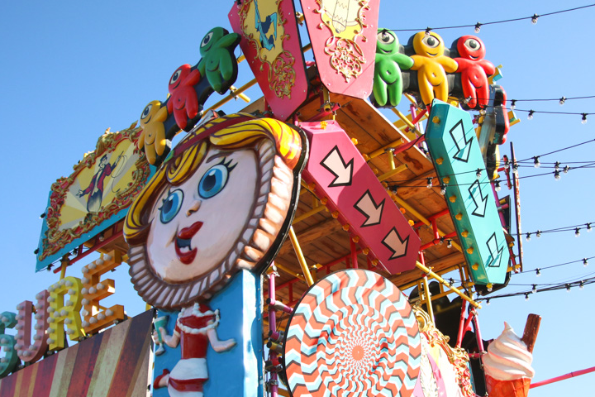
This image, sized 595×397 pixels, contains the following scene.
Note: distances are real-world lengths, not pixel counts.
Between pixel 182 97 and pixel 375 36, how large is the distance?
382 cm

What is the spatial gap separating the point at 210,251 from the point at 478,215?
5.46 m

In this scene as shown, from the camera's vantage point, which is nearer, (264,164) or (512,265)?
(264,164)

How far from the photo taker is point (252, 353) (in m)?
9.44

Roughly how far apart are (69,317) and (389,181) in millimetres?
6462

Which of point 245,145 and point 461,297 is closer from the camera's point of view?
point 245,145

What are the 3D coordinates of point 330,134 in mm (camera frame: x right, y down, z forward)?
(506, -991, 11448)

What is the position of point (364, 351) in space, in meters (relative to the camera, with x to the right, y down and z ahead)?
(0.94, 2.14, 10.35)

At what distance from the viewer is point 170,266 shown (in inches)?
430

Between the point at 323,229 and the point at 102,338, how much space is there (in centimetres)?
433

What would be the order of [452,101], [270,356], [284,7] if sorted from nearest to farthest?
[270,356] < [284,7] < [452,101]

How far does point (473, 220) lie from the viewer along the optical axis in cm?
1320

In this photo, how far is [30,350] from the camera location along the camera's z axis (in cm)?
1435

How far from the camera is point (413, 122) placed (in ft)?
46.7

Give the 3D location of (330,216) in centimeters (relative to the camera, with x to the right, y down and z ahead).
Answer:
(62, 33, 1368)

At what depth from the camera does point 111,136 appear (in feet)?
58.2

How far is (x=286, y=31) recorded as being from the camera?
38.9ft

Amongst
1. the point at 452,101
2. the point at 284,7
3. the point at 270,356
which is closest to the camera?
the point at 270,356

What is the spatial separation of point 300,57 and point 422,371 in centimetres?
544

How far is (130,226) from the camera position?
39.9ft

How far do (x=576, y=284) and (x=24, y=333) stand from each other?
10.4m

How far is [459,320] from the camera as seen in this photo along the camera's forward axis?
14.9 meters

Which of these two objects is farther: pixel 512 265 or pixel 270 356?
pixel 512 265
